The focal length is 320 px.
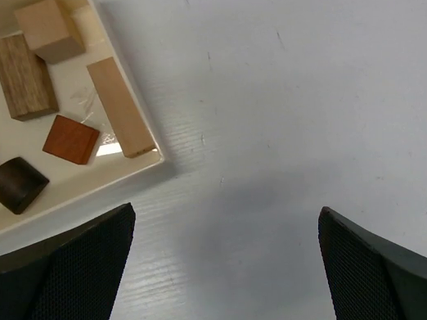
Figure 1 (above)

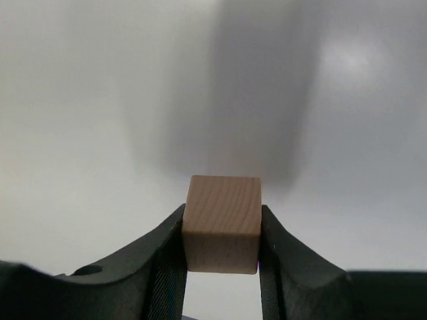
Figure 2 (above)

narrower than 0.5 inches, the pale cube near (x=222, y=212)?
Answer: no
